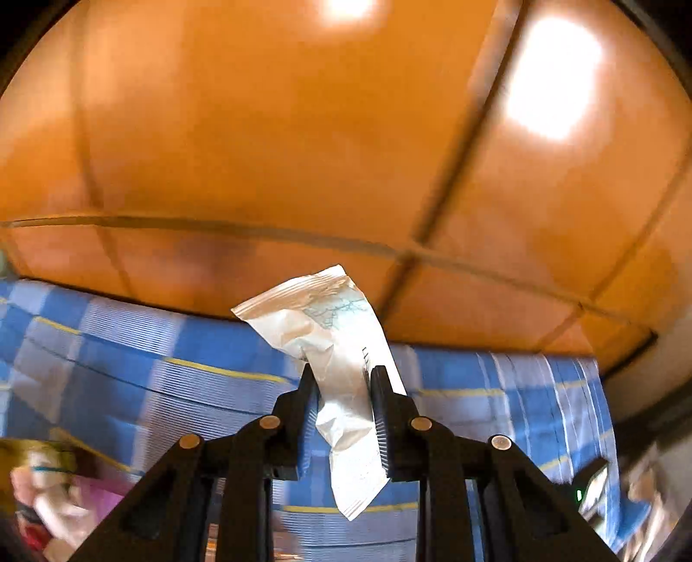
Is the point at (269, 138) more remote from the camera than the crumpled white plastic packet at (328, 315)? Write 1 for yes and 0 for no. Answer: 1
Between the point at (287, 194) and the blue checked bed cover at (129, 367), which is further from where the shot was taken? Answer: The blue checked bed cover at (129, 367)
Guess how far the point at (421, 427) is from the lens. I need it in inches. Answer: 2.8 in
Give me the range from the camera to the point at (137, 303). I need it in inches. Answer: 13.1 in
